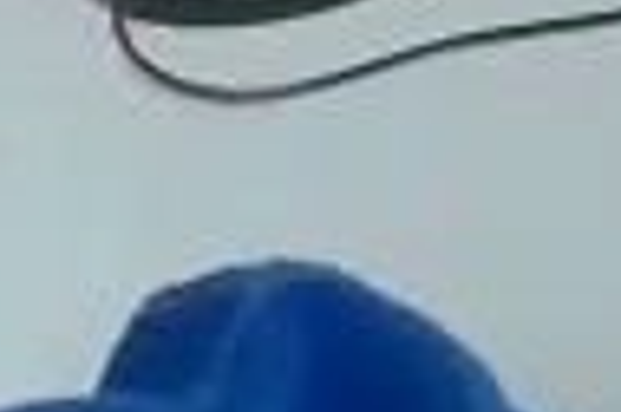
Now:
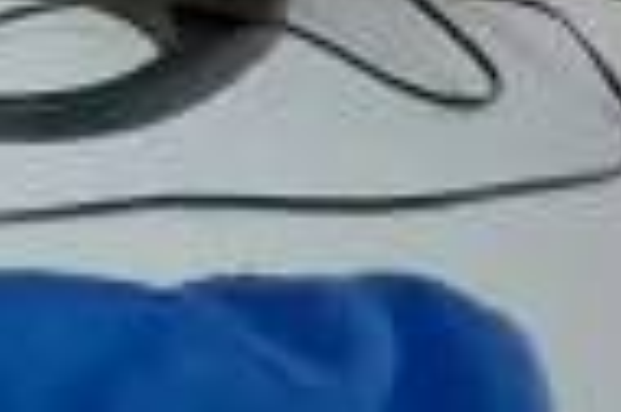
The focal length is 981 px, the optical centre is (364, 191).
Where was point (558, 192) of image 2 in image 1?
out of view
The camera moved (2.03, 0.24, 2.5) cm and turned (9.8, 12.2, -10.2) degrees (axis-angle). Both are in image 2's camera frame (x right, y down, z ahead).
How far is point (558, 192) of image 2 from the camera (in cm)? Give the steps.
Same point in image 1: out of view, so can't triangulate
Depth by eye: about 33.5 cm
